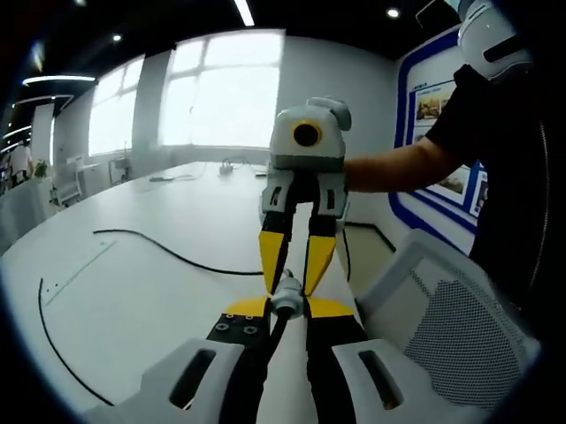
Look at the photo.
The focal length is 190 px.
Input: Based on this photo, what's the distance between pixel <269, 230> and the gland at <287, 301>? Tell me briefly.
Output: Approximately 6.5 cm.
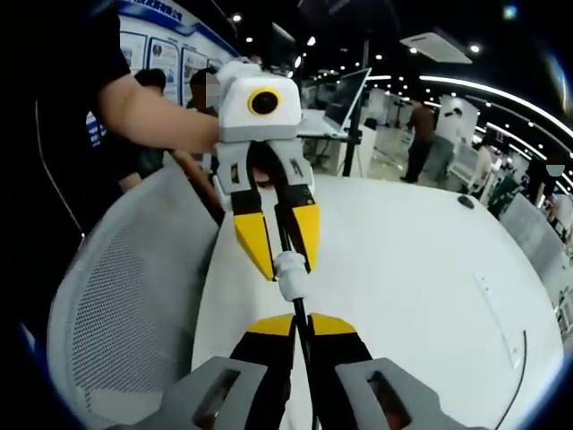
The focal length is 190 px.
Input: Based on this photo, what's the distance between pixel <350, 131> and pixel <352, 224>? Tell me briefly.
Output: Approximately 43.9 cm.
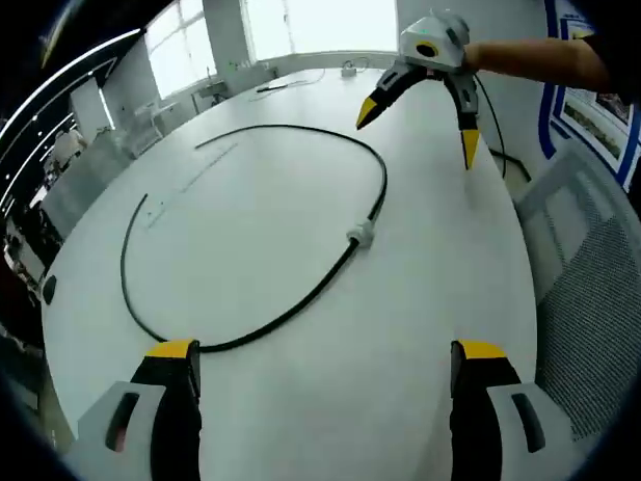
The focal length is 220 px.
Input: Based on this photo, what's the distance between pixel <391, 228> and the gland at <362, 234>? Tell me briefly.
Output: Approximately 3.9 cm.
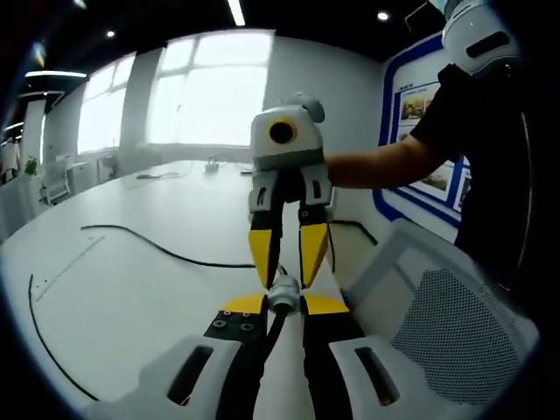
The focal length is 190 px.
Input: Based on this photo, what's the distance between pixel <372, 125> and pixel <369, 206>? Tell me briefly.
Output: Approximately 113.0 cm.
